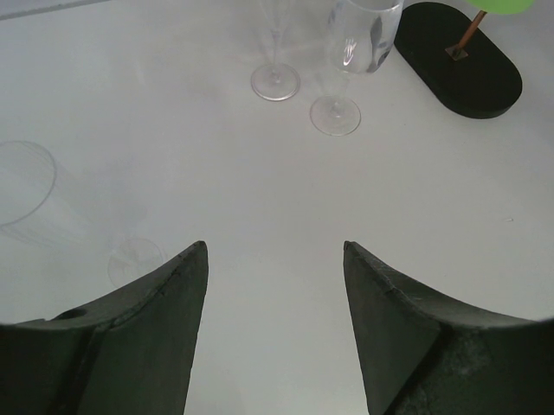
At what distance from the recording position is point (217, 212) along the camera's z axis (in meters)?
0.40

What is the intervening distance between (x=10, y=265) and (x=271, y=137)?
337mm

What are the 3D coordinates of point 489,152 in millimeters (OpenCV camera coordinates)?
(278, -74, 442)

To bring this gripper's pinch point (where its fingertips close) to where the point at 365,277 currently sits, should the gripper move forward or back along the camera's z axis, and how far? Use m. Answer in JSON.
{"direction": "back", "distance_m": 0.037}

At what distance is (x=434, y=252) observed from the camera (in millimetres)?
390

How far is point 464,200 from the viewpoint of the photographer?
16.36 inches

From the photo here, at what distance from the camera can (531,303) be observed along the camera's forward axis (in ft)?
1.21

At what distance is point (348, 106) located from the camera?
46.4 cm

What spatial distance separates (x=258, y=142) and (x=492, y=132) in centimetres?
31.8

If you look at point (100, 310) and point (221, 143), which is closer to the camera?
point (100, 310)

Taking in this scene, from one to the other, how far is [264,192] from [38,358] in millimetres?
366

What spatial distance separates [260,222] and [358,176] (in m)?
0.14

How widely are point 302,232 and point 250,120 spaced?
17.0 centimetres

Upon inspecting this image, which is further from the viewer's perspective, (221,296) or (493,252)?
(493,252)

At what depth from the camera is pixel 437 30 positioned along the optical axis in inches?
19.74

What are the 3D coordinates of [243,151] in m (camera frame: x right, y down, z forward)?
(-0.046, -0.073, 0.433)

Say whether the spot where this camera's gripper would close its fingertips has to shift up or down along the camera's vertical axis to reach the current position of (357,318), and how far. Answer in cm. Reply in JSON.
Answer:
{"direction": "down", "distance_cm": 2.2}

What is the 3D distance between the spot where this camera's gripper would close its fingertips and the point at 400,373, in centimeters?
7.8

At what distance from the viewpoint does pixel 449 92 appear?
45.7cm

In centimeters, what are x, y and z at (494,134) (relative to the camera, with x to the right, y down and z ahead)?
(29.2, -10.0, 45.3)

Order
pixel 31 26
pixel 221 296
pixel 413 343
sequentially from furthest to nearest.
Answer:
pixel 31 26 > pixel 221 296 > pixel 413 343

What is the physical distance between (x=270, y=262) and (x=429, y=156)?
25.0 cm

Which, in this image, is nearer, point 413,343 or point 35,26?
point 413,343

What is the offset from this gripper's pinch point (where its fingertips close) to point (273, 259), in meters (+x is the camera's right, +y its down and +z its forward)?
(-0.005, 0.040, 0.232)

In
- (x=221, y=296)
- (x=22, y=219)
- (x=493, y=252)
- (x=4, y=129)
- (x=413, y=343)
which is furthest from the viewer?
(x=4, y=129)

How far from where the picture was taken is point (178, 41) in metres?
0.50

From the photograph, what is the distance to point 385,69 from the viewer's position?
492mm
